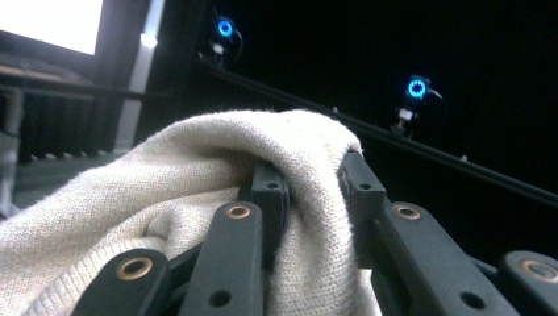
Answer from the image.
Estimate the distance from the camera to the spot at <38, 285>. I need it in millimeters. No need to be exact. Use a full sentence.
=> Seen from the camera, the spot at <38, 285> lies at a depth of 85 millimetres.
Let me know the depth of the knit at <198, 171>. I need it in millimeters. No need to be exact. Tell me briefly.
=> The scene depth at the knit at <198, 171> is 106 millimetres.
The spot at <75, 90> is it farther from camera than the spot at <367, 242>?
=> Yes
Hey, which is nearer the camera, the spot at <403, 30> or the spot at <274, 233>? Use a full sentence.
=> Of the spot at <403, 30> and the spot at <274, 233>, the shallower in depth is the spot at <274, 233>.
Okay, the spot at <38, 191> versus the spot at <484, 17>: which one's closer to the camera? Use a full sentence.
=> Measured from the camera, the closer of the spot at <38, 191> and the spot at <484, 17> is the spot at <484, 17>.
